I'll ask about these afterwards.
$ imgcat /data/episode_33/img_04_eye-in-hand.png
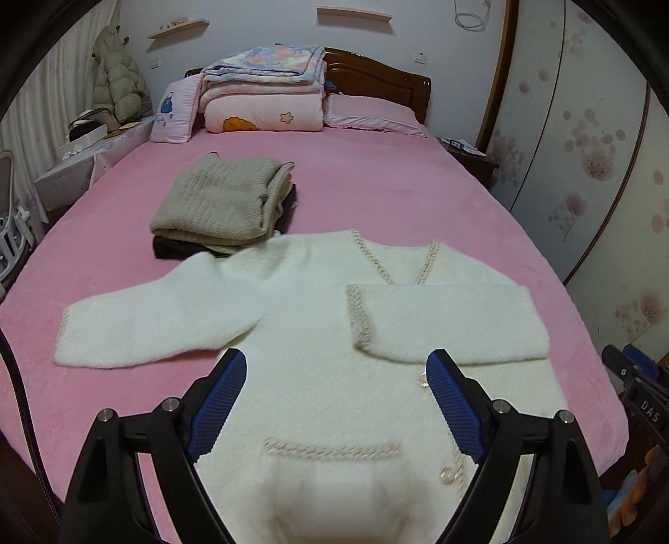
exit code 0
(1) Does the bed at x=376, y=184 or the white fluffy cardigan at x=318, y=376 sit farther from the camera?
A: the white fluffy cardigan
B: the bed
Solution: B: the bed
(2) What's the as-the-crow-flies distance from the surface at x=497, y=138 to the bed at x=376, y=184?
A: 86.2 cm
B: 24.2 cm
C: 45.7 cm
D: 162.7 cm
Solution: D: 162.7 cm
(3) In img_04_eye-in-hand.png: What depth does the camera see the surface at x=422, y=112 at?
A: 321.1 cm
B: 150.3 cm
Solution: B: 150.3 cm
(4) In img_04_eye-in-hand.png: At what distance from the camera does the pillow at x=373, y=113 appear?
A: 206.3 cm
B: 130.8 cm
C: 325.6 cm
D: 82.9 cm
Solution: B: 130.8 cm
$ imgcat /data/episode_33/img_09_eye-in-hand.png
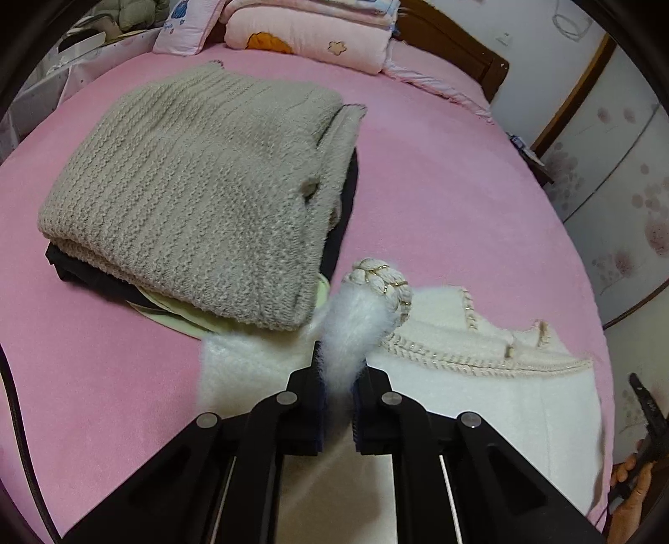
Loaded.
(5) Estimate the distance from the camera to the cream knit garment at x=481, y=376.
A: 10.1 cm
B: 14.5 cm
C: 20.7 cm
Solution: C: 20.7 cm
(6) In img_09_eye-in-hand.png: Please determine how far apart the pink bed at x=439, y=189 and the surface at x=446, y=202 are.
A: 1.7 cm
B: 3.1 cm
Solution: B: 3.1 cm
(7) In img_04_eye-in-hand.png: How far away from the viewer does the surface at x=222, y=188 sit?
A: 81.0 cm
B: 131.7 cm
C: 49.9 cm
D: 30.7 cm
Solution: C: 49.9 cm
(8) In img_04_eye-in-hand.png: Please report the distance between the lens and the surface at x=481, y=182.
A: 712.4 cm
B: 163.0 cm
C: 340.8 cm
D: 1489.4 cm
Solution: B: 163.0 cm
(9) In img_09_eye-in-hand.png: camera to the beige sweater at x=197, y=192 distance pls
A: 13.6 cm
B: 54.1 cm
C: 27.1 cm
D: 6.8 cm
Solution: A: 13.6 cm
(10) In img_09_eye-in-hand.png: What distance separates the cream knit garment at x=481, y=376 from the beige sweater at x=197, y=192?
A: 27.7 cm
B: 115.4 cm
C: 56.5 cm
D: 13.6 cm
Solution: A: 27.7 cm
